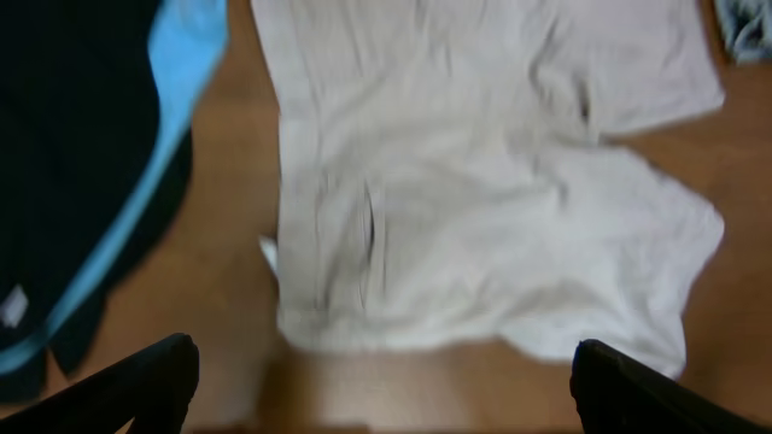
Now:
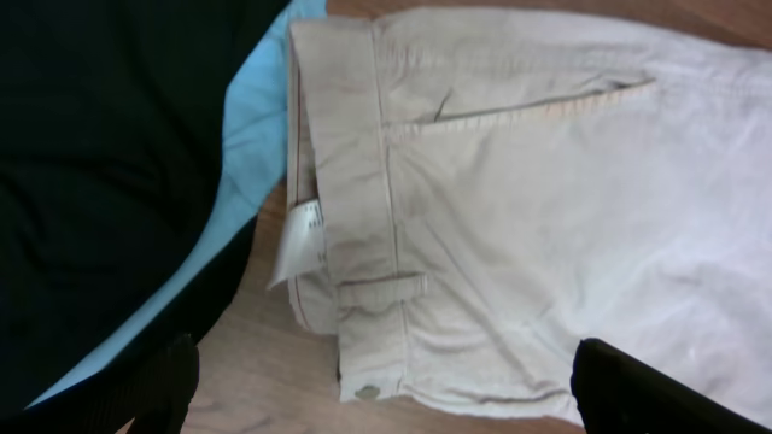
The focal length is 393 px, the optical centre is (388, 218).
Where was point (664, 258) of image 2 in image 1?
[465, 70]
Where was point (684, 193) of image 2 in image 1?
[462, 26]
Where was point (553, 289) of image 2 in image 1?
[395, 107]
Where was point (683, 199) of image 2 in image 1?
[463, 30]
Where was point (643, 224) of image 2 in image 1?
[442, 52]
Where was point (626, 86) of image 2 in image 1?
out of view
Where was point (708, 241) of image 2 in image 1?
[492, 52]
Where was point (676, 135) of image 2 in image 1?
out of view
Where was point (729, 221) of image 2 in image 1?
[500, 36]
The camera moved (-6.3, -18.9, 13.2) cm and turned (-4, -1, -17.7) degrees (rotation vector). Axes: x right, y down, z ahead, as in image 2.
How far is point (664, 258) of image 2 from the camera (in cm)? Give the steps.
Same point in image 1: (465, 70)
Lens distortion: small
Corrected for the turn = (465, 70) rotated by (4, 1, 17.7) degrees = (521, 70)
Parallax in y = 70 - 258 = -188 px
Pixels from centre = 70 - 218 = -148 px
Depth = (focal length * move down - pixels from centre * move ahead) / parallax = (393 * (-18.9) - (-148) * 13.2) / (-188) = (-7427.7 - (-1953.6)) / (-188) = -5474.1 / (-188) = 29.1 cm
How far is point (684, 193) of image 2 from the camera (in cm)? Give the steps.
Same point in image 1: (462, 26)
Lens distortion: small
Corrected for the turn = (462, 26) rotated by (4, 1, 17.7) degrees = (533, 25)
Parallax in y = 25 - 193 = -168 px
Pixels from centre = 25 - 218 = -193 px
Depth = (focal length * move down - pixels from centre * move ahead) / parallax = (393 * (-18.9) - (-193) * 13.2) / (-168) = (-7427.7 - (-2547.6)) / (-168) = -4880.1 / (-168) = 29.0 cm
